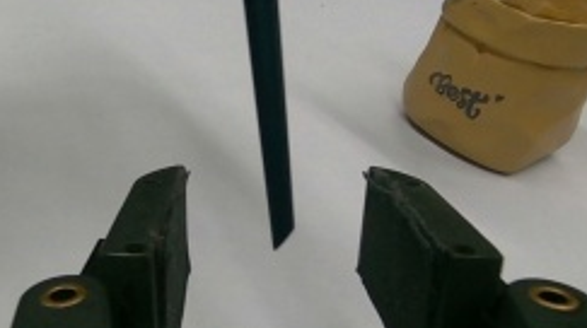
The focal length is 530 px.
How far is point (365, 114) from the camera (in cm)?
29.5
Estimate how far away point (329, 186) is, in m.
0.240
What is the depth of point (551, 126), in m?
0.243
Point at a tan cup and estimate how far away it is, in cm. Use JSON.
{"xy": [503, 75], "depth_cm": 23.2}
